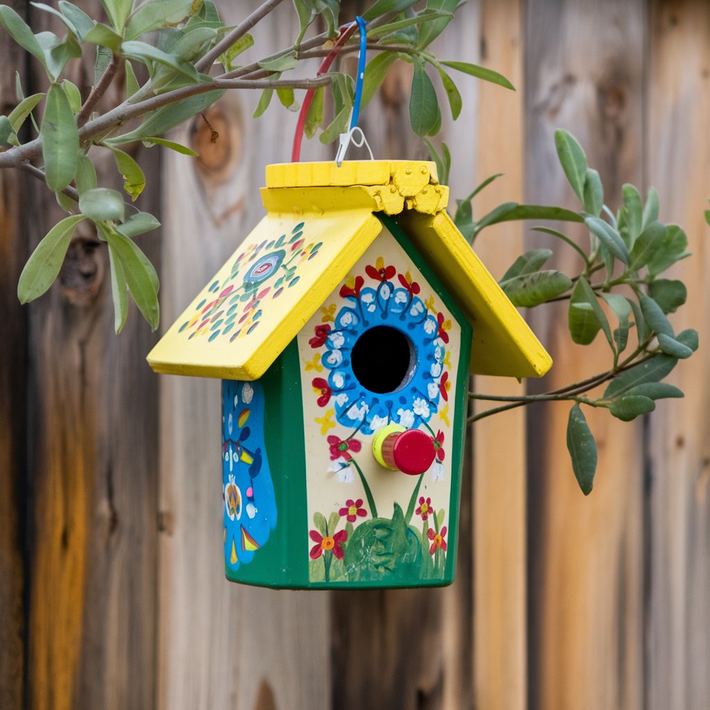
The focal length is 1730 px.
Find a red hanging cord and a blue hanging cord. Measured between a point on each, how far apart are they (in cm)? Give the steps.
Red hanging cord: at (311, 91), depth: about 87.7 cm
Blue hanging cord: at (358, 72), depth: about 82.5 cm
Offset in the image plane: about 2.4 cm
Depth offset = 87.7 - 82.5 = 5.2 cm
Straight-line distance = sqrt(offset in the image plane^2 + depth offset^2) = sqrt(2.4^2 + 5.2^2) = 5.7 cm
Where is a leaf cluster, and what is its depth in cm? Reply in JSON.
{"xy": [603, 295], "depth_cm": 92.5}
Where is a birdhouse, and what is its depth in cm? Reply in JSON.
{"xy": [347, 374], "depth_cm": 83.6}
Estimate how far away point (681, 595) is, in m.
1.150
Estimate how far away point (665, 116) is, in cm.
112.6
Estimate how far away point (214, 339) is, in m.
0.832
